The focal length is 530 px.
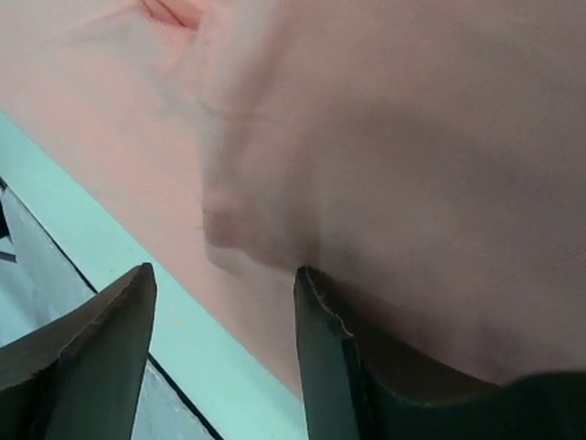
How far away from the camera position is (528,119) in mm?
90

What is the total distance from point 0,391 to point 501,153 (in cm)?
8.5

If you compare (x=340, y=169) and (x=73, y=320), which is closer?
(x=73, y=320)

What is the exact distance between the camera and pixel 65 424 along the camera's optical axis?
0.075 m

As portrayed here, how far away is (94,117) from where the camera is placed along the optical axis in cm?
20.8

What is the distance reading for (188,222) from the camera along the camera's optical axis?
0.614ft

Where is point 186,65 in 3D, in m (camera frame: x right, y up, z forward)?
(-0.030, 0.044, 0.149)

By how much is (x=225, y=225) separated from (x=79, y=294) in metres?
0.217

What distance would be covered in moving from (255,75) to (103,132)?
10.4 cm

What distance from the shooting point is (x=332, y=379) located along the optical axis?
0.091 m

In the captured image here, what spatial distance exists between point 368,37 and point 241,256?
3.40 inches

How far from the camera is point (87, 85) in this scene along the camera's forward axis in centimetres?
20.1

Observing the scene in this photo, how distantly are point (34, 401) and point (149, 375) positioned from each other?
9.52 inches

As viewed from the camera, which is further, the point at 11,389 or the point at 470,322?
the point at 470,322

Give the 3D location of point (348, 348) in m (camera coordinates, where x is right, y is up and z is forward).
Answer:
(0.009, -0.021, 0.088)

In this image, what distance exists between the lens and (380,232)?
0.405ft

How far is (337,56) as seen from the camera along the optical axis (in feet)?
0.362

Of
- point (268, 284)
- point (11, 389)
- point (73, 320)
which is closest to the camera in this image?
point (11, 389)

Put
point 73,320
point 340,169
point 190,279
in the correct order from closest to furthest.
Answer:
point 73,320 → point 340,169 → point 190,279

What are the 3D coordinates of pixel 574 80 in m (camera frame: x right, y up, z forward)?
(0.042, 0.021, 0.083)

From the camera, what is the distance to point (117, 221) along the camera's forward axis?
9.28 inches

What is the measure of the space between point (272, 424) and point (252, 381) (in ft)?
0.066

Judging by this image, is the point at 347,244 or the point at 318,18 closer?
the point at 318,18
